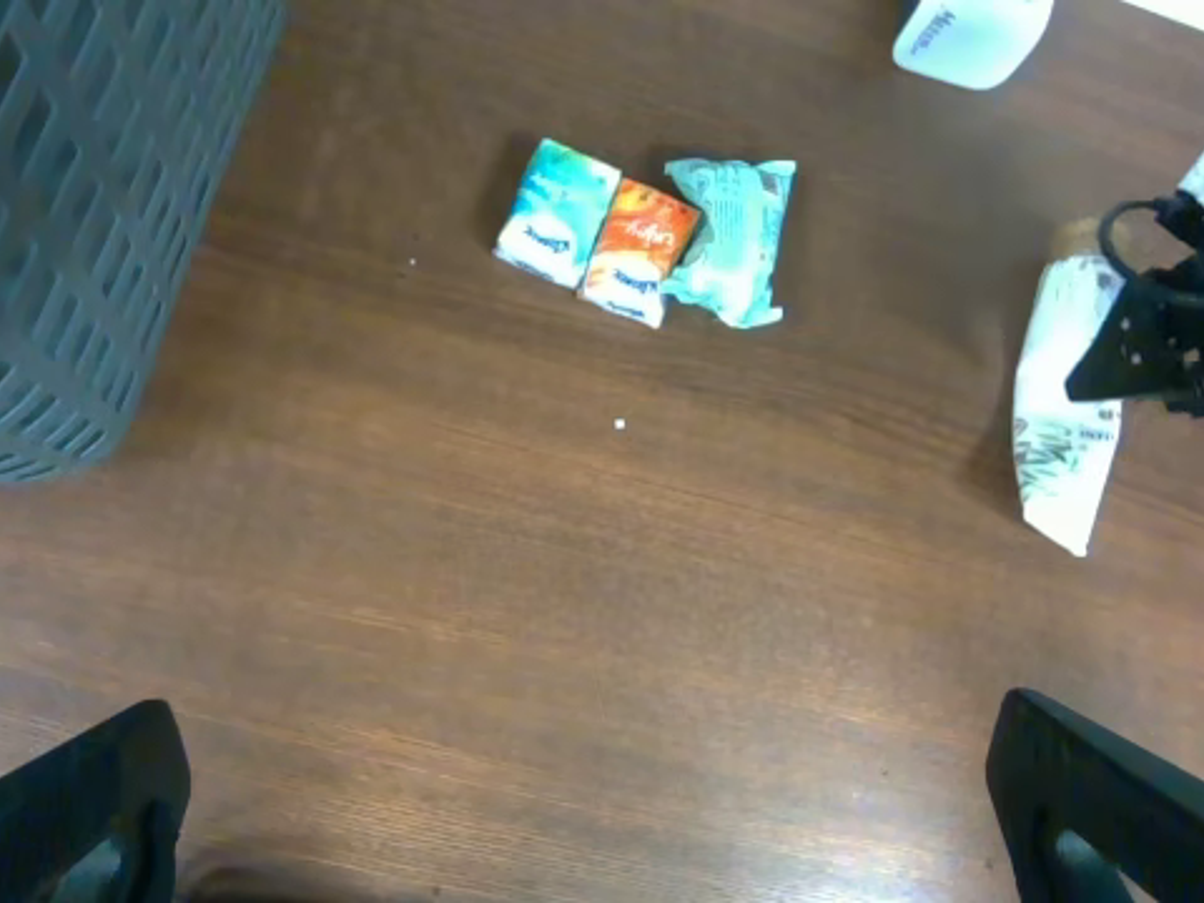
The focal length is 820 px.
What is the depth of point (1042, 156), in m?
0.588
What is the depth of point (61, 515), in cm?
40.3
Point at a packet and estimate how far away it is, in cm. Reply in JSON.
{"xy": [650, 224], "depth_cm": 46.9}
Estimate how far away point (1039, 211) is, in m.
0.575
